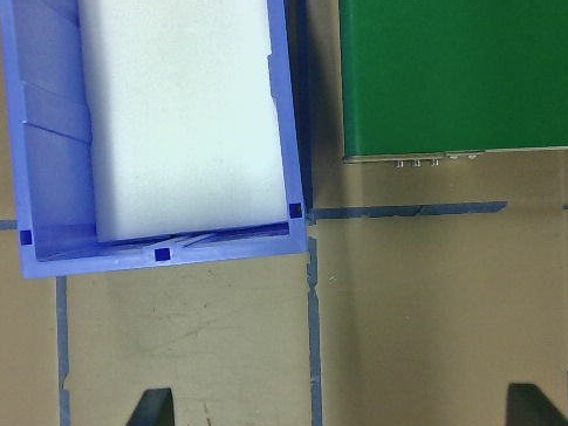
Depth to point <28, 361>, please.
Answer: 52.8 cm
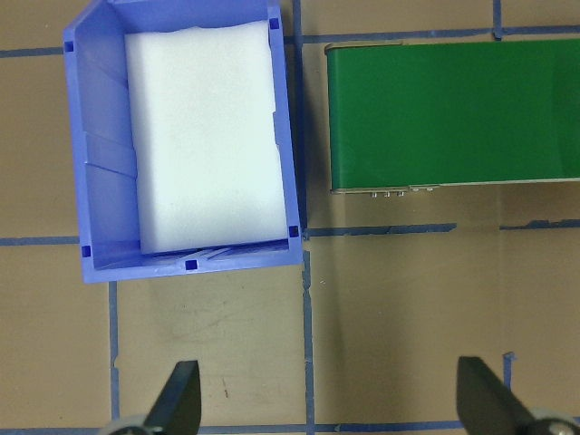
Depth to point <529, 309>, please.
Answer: 50.2 cm
